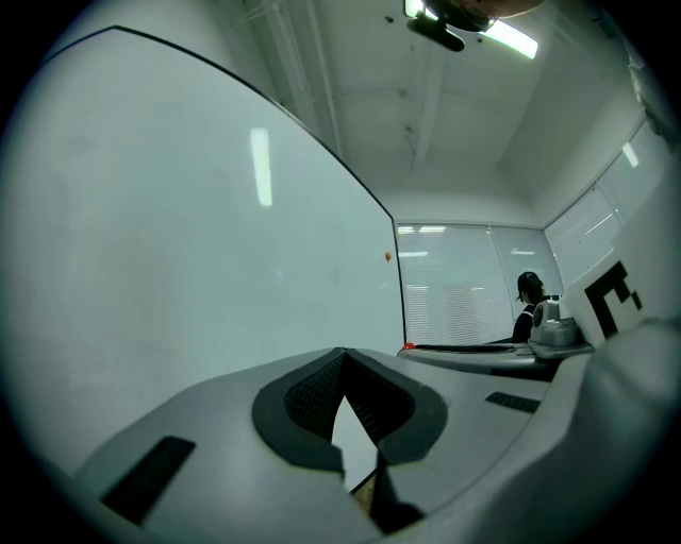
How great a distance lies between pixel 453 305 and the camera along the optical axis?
1.468 metres

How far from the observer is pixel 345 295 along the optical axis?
0.318 m

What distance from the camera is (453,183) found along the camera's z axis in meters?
1.891

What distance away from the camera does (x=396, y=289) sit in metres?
0.543

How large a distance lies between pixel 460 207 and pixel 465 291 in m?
1.124

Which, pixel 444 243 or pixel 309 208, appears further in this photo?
pixel 444 243

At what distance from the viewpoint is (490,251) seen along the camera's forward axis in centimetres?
154.7

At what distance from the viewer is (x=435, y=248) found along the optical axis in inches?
66.43

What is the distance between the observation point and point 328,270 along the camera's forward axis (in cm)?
29.4

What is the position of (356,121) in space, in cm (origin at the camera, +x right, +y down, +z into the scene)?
(19.1, -197.8, 166.7)

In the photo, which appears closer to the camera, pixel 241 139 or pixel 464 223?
pixel 241 139

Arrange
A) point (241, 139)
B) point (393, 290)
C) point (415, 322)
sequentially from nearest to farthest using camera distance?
point (241, 139) → point (393, 290) → point (415, 322)

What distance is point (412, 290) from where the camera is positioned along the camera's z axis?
1591 millimetres

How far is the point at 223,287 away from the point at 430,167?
9.421 feet

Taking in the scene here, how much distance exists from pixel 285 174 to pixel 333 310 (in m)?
0.264

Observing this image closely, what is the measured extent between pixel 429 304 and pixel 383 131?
231.6 centimetres

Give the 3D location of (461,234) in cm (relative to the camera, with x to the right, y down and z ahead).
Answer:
(145.1, -44.5, 168.0)

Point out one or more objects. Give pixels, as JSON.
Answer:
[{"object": "whiteboard", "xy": [160, 266]}]
